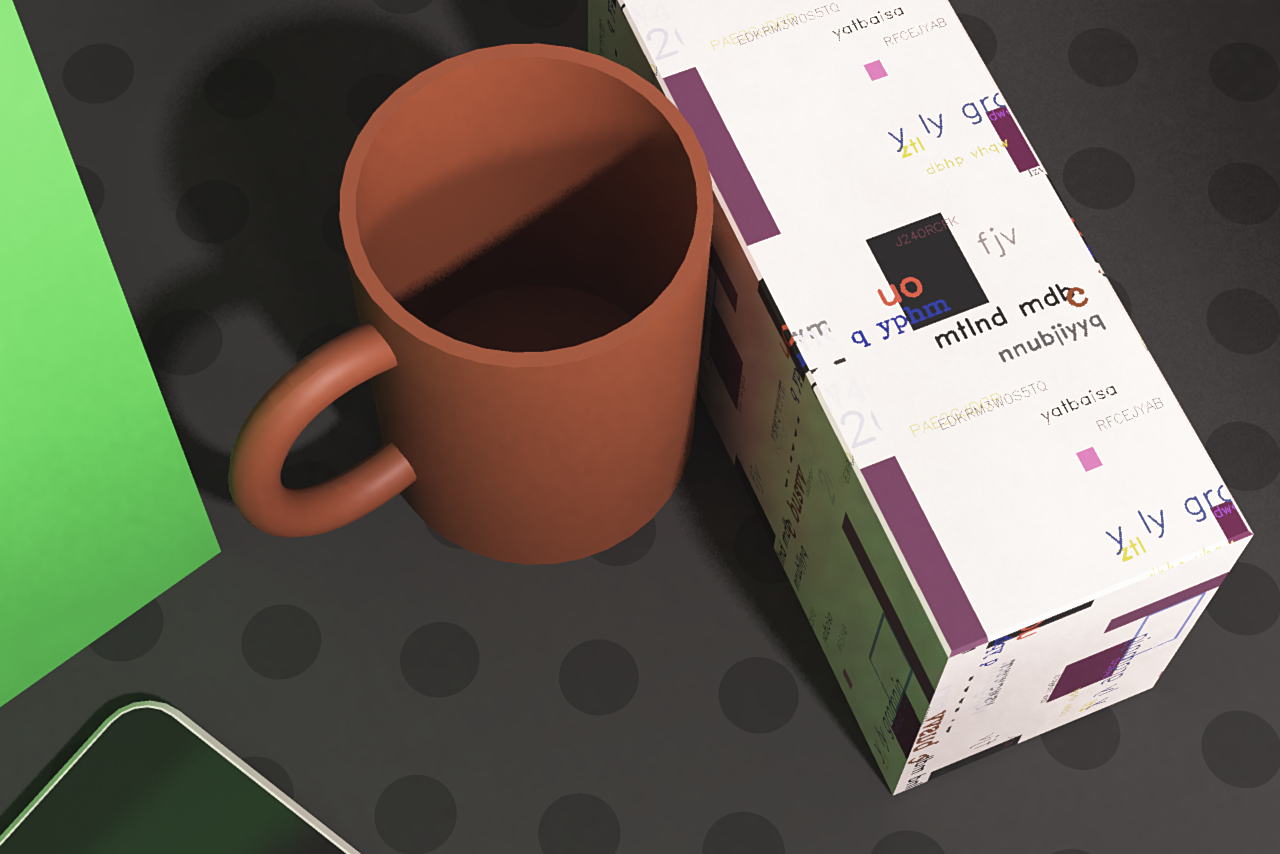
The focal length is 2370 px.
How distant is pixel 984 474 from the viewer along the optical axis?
0.429 metres

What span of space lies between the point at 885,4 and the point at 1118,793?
0.169 metres

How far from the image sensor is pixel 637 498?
0.500m

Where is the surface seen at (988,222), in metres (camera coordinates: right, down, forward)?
(0.066, -0.039, 0.451)

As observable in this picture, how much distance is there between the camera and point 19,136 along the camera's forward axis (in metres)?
0.353

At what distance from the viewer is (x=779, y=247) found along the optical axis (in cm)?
44.8

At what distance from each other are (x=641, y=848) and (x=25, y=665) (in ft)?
0.435

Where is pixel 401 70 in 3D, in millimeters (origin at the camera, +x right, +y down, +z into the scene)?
(-57, -85, 566)

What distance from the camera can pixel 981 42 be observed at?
57.2cm

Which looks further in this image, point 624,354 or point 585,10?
point 585,10

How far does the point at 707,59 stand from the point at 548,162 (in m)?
0.043

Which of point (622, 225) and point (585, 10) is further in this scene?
point (585, 10)

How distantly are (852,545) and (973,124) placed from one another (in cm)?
8.5

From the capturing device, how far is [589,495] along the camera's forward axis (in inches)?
19.06

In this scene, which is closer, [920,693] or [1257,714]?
[920,693]

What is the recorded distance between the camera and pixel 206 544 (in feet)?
1.657

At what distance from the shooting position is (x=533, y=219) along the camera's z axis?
51.0cm
